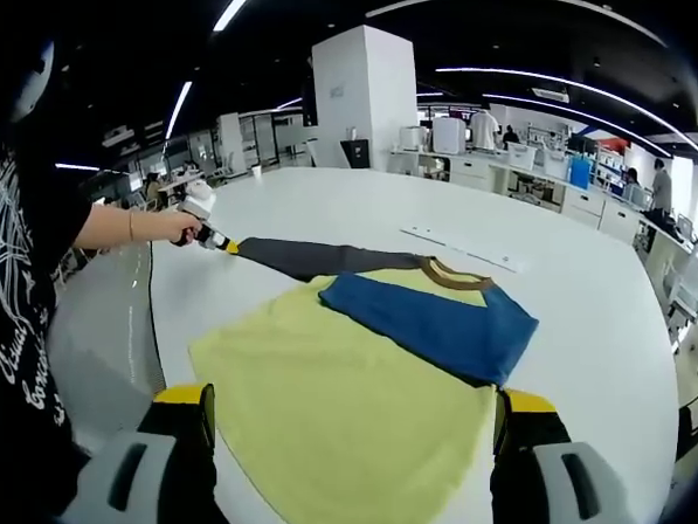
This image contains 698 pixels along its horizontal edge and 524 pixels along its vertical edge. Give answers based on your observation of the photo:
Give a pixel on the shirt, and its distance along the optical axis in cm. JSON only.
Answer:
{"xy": [340, 404], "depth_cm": 22.6}

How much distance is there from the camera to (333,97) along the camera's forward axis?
268.7 cm

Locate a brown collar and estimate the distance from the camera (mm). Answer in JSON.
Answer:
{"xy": [451, 277], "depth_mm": 397}

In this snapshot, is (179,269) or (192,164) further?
(192,164)

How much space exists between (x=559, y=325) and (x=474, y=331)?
0.164 m

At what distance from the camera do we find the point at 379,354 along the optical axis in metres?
0.281

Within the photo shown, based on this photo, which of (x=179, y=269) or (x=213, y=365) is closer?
(x=213, y=365)

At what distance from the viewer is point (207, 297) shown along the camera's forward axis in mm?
411

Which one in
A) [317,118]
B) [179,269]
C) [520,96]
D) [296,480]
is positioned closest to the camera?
[296,480]

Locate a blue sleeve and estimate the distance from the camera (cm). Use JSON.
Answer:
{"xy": [429, 321], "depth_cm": 31.6}

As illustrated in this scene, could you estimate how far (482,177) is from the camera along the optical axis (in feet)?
6.546

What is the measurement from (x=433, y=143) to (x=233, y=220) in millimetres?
2193

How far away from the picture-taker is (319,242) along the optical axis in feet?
1.874

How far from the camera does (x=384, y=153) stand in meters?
2.782

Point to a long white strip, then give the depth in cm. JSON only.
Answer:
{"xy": [457, 248], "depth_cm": 50.0}

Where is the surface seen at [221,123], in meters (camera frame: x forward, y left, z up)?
(4.477, 2.933, 3.249)

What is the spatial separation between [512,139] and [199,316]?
7026mm

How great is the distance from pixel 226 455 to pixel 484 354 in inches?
12.36

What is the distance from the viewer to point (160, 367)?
0.869 feet

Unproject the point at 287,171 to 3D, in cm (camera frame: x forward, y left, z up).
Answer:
(172.1, 46.4, 68.5)

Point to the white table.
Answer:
(574,315)

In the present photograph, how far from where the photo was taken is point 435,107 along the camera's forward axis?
5.172 m
